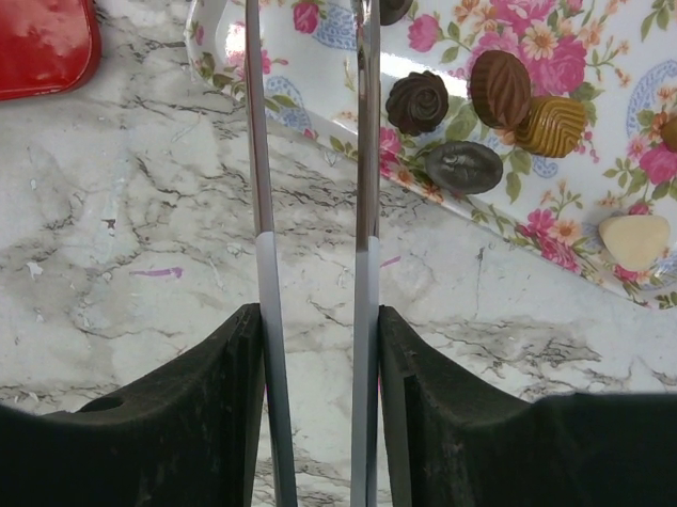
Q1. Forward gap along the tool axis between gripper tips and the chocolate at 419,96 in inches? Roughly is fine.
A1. 4 inches along the approach axis.

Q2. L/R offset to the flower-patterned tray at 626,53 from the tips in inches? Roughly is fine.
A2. That's 6 inches to the right.

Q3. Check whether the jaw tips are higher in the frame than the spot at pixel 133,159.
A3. No.

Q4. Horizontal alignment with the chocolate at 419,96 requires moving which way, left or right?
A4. Looks like right.

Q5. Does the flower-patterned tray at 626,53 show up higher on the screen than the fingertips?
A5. Yes.

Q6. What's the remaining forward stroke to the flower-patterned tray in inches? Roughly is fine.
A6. 5 inches forward.

